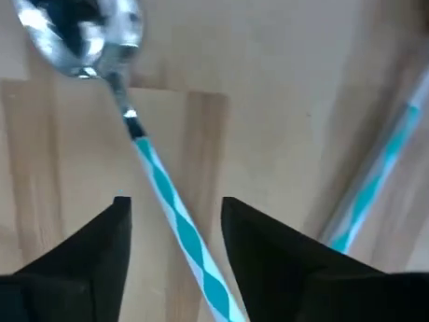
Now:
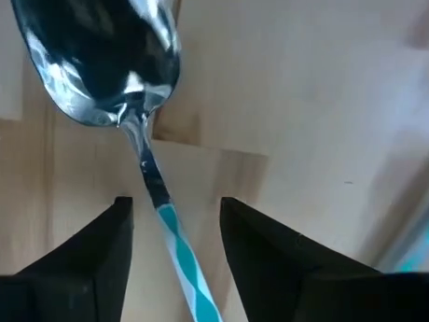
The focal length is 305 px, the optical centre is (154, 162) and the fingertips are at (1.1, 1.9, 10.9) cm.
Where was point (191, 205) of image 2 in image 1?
[167, 141]
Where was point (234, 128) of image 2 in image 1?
[197, 70]
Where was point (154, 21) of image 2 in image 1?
out of view
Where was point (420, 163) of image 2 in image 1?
[377, 91]
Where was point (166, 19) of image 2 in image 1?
out of view
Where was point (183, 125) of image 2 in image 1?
[153, 72]
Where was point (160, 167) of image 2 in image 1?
[138, 111]
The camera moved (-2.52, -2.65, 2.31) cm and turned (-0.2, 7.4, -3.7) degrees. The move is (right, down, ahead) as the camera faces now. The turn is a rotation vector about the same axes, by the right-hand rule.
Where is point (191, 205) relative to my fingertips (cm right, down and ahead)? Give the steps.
Match in image 1: (167, 141)
Lens distortion: small
With the camera's turn undone = (167, 141) rotated by (0.2, -7.4, 3.7) degrees = (129, 139)
Parallax in y = 139 - 205 = -66 px
Pixels from centre = 139 - 162 = -23 px
Depth = (focal length × move down - pixels from centre × move ahead) / parallax = (305 × (-2.65) - (-23) × 2.31) / (-66) = (-808.25 - (-53.13)) / (-66) = -755.12 / (-66) = 11.4 cm
Right of the camera = (x - centre x) × depth / focal length = (191 - 154) × 11.4 / 305 = 1.4 cm
Down from the camera = (y - centre y) × depth / focal length = (205 - 162) × 11.4 / 305 = 1.6 cm
From the fingertips = (right, down, depth) - fingertips = (1.4, 1.6, 11.4) - (1.1, 1.9, 10.9) = (0.3, -0.3, 0.5) cm
Between the fingers? maybe
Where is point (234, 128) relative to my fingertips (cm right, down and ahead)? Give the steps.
Match in image 1: (197, 70)
Lens distortion: small
With the camera's turn undone = (197, 70) rotated by (0.2, -7.4, 3.7) degrees = (163, 72)
Parallax in x = 163 - 234 = -71 px
Pixels from centre = 163 - 154 = 9 px
Depth = (focal length × move right - pixels from centre × move ahead) / parallax = (305 × (-2.52) - 9 × 2.31) / (-71) = (-768.6 - 20.79) / (-71) = -789.39 / (-71) = 11.1 cm
Right of the camera = (x - centre x) × depth / focal length = (234 - 154) × 11.1 / 305 = 2.9 cm
Down from the camera = (y - centre y) × depth / focal length = (128 - 162) × 11.1 / 305 = -1.2 cm
From the fingertips = (right, down, depth) - fingertips = (2.9, -1.2, 11.1) - (1.1, 1.9, 10.9) = (1.8, -3.1, 0.2) cm
Between the fingers? no
